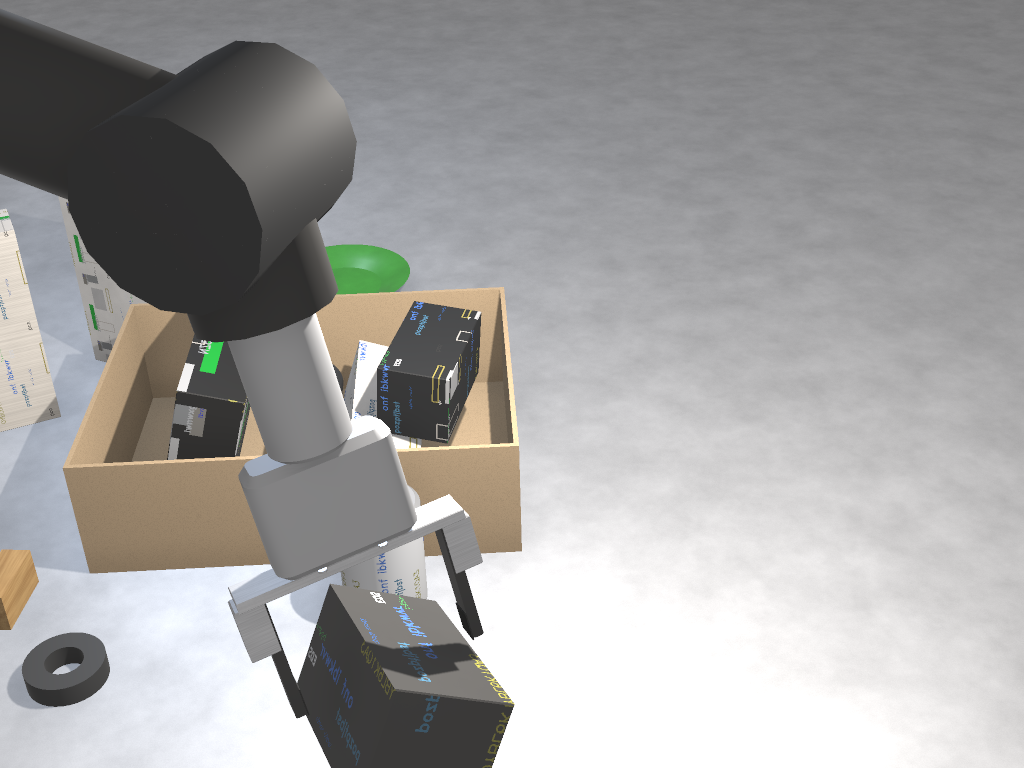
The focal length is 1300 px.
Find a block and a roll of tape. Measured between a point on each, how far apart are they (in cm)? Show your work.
Block: pixel (15, 584), depth ≈ 114.5 cm
Roll of tape: pixel (69, 682), depth ≈ 105.6 cm
Gap across the image ≈ 10.2 cm
Depth gap = 114.5 - 105.6 = 8.9 cm
Total distance = √(gap across the image² + depth gap²) = √(10.2² + 8.9²) = 13.5 cm
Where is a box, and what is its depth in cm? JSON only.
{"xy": [399, 686], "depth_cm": 65.7}
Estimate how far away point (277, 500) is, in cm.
65.0
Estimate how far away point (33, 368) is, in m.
1.385
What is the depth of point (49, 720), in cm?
104.7
